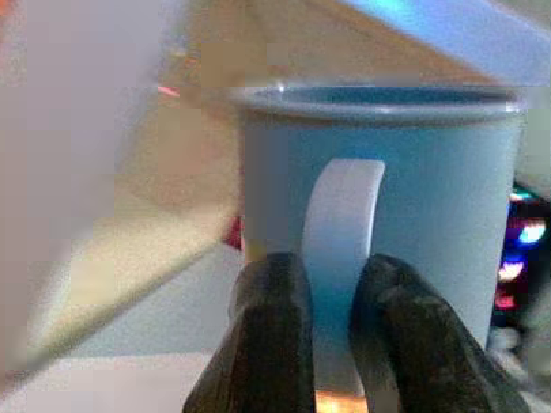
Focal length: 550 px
Which is farther away in this picture, the spot at (75, 347) or the spot at (154, 25)?
The spot at (75, 347)
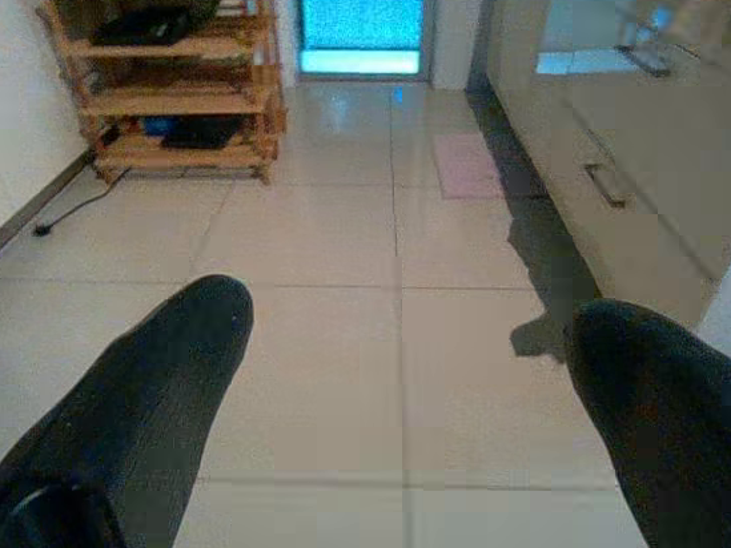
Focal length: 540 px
Which is farther away in this picture, the spot at (167, 313) or the spot at (646, 189)?
The spot at (646, 189)
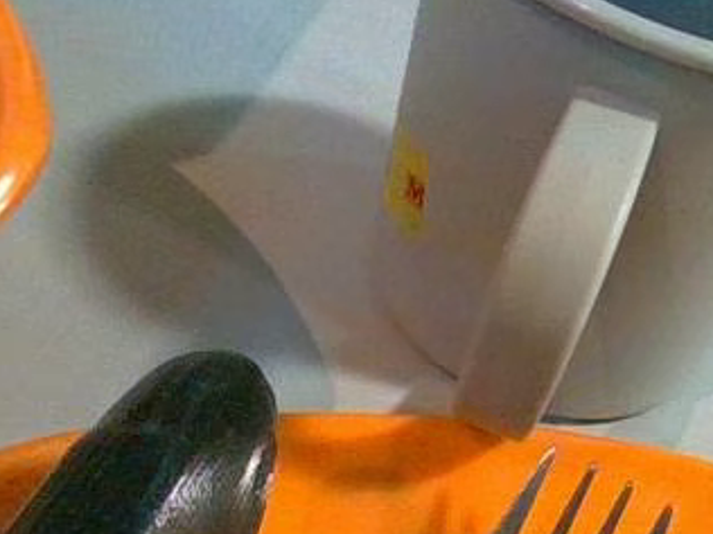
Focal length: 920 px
Which is farther away in this picture, the spot at (82, 316) or the spot at (508, 163)?
The spot at (82, 316)
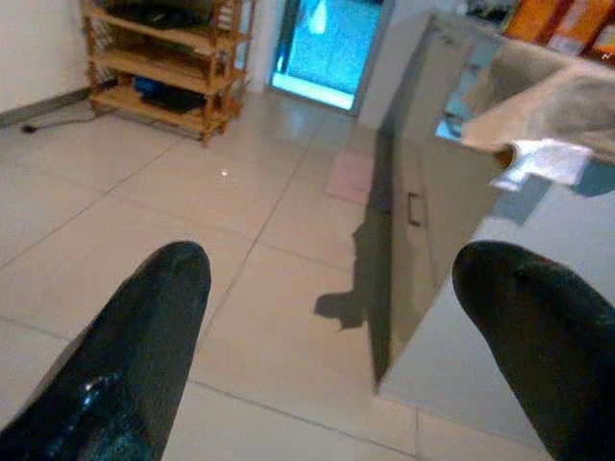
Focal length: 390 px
Which is farther away in this picture, the spot at (563, 346) or the spot at (588, 26)?
The spot at (588, 26)
